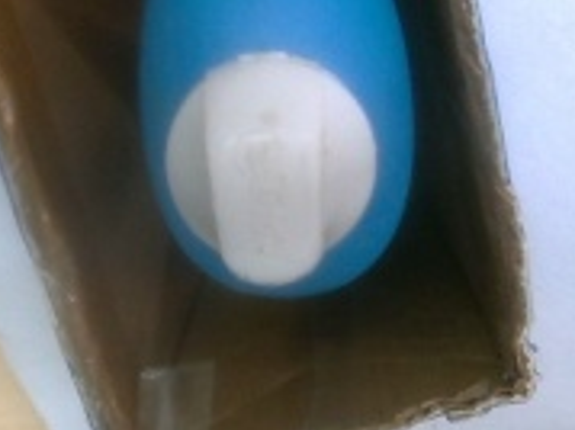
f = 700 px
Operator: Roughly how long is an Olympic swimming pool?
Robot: An Olympic swimming pool is 50 metres long.
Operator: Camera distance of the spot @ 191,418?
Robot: That's 17.2 centimeters.
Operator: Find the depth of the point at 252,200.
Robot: 10.0 centimeters from the camera.
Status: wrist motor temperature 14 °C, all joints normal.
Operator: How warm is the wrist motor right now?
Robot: 14 °C
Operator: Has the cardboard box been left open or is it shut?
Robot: Open
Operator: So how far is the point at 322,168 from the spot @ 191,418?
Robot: I'd say 9.5 centimeters.
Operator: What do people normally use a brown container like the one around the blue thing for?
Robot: It is normally used for packing, storing or shipping things.
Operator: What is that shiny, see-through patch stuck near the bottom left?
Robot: A piece of clear tape
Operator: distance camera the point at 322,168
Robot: Maybe 10.1 centimeters.
